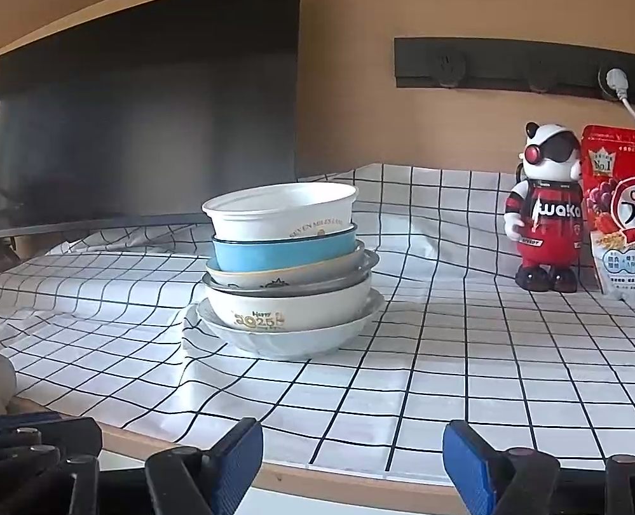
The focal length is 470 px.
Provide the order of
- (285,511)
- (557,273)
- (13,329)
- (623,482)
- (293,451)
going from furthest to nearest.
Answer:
(557,273) > (13,329) > (293,451) > (285,511) > (623,482)

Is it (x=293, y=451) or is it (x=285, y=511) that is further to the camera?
(x=293, y=451)

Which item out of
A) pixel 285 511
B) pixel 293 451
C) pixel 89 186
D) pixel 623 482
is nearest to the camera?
pixel 623 482

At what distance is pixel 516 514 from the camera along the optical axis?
0.206 feet

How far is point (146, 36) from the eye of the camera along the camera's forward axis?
76.4cm

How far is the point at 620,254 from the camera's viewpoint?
0.561m

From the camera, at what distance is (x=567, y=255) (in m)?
0.606

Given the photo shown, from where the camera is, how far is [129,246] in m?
0.850

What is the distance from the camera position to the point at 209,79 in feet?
2.410

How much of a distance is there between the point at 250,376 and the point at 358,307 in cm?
11.7

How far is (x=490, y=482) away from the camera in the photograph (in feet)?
0.279

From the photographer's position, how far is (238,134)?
0.729 metres

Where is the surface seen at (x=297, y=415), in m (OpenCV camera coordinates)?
(-0.015, 0.116, 0.337)

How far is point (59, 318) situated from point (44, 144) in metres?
0.459

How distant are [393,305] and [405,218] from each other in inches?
7.89

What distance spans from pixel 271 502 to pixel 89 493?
0.223 metres

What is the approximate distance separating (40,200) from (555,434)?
0.961m

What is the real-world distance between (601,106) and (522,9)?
0.207 meters

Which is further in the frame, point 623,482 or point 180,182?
point 180,182

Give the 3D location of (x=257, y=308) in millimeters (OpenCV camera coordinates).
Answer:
(-51, 43, 400)

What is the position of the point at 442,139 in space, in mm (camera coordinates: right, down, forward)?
(201, -198, 749)

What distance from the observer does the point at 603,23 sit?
61.9 cm

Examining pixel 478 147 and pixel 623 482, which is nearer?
pixel 623 482
